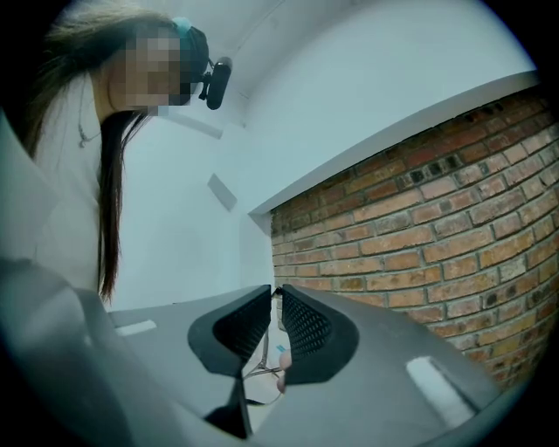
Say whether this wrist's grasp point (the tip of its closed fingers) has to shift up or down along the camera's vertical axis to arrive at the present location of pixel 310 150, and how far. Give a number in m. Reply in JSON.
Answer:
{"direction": "up", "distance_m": 0.335}

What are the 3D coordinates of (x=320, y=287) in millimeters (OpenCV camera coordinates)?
(174, 278, 508)

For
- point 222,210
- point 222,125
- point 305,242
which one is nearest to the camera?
point 305,242

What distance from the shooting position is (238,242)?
0.71 meters

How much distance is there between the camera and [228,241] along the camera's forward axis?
0.70m

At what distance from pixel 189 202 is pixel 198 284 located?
436 mm

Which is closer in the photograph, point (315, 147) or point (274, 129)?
point (315, 147)

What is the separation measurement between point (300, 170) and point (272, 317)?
775mm

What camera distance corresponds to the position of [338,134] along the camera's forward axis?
39.7 centimetres

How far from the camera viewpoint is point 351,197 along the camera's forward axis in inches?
19.26

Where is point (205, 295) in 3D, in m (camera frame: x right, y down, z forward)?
(-0.366, 0.364, 0.550)

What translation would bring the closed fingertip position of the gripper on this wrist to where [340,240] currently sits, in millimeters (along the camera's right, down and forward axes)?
(247, 21, 387)

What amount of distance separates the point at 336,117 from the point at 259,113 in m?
0.80

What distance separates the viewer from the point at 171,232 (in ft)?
1.79

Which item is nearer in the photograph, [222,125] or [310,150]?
[310,150]

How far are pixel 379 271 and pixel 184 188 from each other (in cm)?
98.1

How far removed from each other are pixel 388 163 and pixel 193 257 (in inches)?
37.53

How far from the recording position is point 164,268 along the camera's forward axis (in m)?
0.48

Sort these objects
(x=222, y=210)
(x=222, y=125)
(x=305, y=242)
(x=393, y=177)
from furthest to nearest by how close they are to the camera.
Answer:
(x=222, y=125), (x=222, y=210), (x=305, y=242), (x=393, y=177)

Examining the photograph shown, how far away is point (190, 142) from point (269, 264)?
3.211 feet

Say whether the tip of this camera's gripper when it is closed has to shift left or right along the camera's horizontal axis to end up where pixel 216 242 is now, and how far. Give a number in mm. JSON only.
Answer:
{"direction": "left", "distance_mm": 336}

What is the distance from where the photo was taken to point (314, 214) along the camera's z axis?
1.993 ft

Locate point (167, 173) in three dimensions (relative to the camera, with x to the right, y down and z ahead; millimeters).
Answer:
(-649, -282, 596)

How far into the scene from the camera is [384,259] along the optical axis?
1.176ft

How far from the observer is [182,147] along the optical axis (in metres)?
0.68

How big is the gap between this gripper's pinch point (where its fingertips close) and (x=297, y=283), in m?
0.57

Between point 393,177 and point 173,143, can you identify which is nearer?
point 393,177
